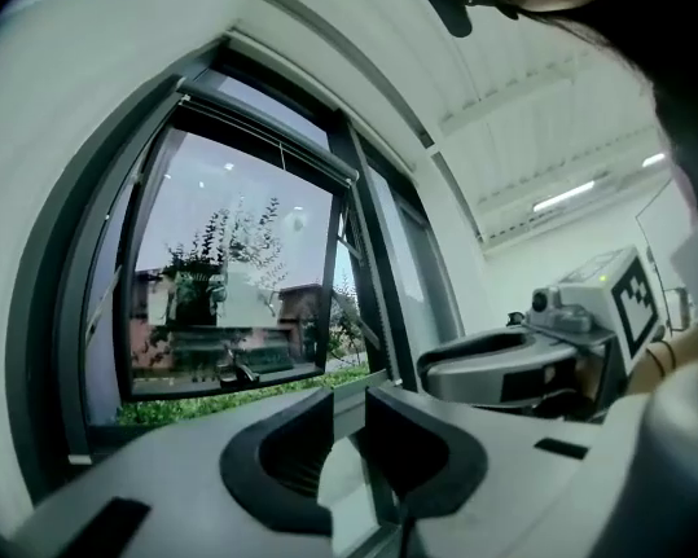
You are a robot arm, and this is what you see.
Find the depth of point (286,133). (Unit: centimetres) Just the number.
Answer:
54.6
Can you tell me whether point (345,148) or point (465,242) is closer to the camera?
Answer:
point (345,148)
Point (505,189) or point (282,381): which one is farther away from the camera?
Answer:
point (505,189)
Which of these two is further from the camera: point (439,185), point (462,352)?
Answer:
point (439,185)
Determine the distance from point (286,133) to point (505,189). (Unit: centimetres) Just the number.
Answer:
333.2
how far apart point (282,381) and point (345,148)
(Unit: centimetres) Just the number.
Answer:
111.6
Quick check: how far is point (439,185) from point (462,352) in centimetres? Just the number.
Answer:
166.2
